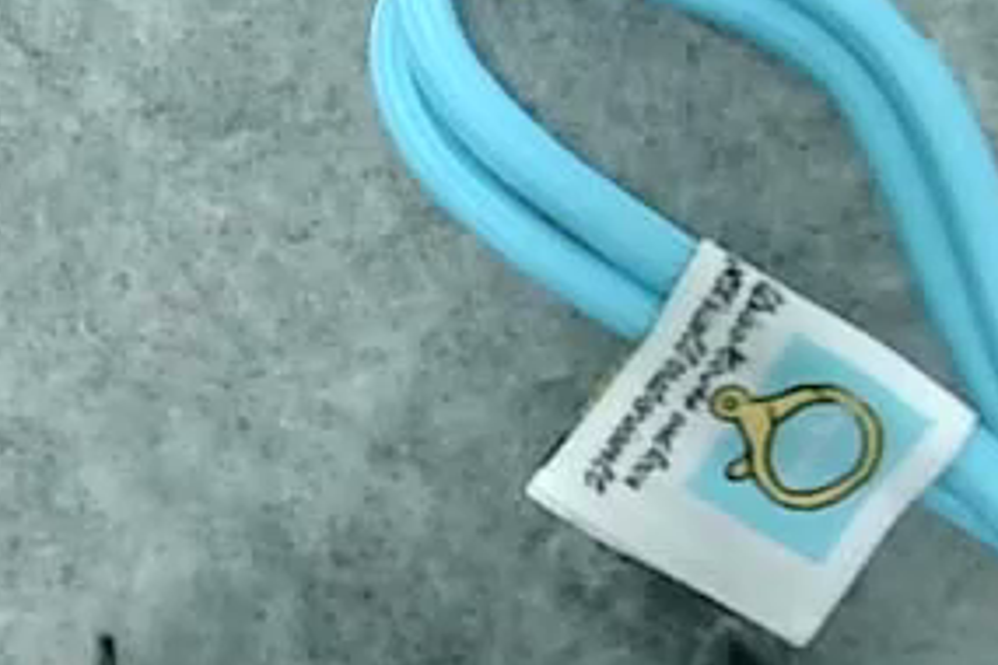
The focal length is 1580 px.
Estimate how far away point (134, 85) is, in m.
0.15
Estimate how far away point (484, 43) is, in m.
0.15
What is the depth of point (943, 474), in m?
0.14
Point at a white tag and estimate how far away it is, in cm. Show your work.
Location: (765, 435)
Edge pixels: (628, 364), (876, 542)
Size in pixels = sqrt((876 - 628)^2 + (542 - 364)^2) = 305 px
Physical size: about 2.7 cm
Distance = focal length * physical size / size in pixels = 1580 * 2.7 / 305 = 14.0 cm
